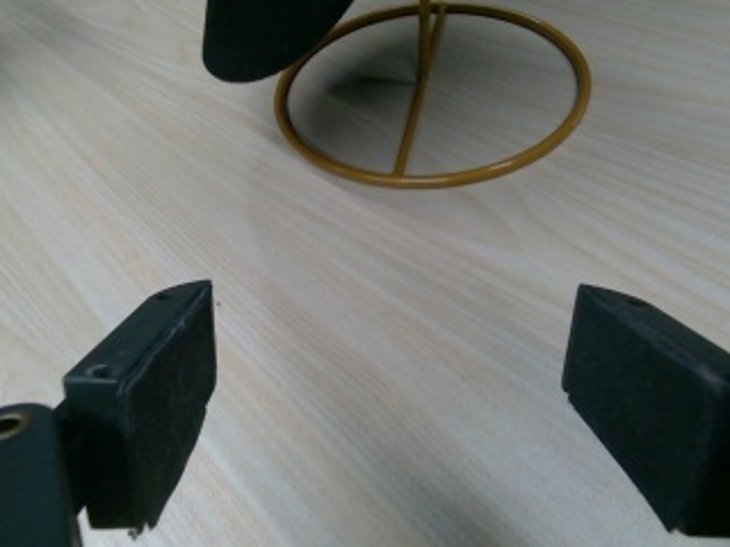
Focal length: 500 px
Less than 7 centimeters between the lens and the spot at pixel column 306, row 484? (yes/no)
No.
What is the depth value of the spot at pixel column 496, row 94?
25.0 centimeters.
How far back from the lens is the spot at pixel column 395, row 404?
16.1 centimeters.
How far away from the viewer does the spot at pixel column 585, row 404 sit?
9.6 centimeters.
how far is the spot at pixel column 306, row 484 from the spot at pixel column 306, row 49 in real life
13.0 centimeters.
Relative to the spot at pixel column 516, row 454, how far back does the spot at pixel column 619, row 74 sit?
10.2 centimeters.
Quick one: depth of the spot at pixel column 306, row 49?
14.5 centimeters.
